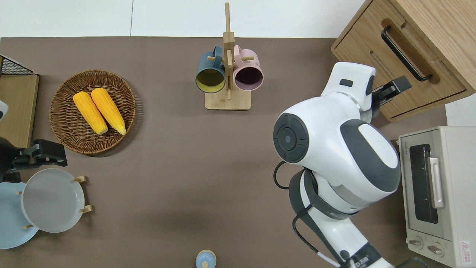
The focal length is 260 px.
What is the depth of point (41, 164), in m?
0.458
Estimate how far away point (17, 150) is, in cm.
41.6
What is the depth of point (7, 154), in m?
0.396
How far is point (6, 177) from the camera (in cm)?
48.1
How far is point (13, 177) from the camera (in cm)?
49.8
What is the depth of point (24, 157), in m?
0.426
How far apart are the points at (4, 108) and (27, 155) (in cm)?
10.0
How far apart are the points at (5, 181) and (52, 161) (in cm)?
9.9
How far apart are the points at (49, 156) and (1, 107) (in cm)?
11.8
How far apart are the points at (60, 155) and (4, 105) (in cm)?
13.1
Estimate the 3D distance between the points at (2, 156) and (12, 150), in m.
0.021
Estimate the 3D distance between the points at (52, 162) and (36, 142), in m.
0.060
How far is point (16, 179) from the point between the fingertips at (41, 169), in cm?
4.4
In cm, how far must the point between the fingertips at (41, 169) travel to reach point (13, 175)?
4.5
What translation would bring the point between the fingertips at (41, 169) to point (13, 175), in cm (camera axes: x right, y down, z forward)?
-4.0, 1.0, -1.9
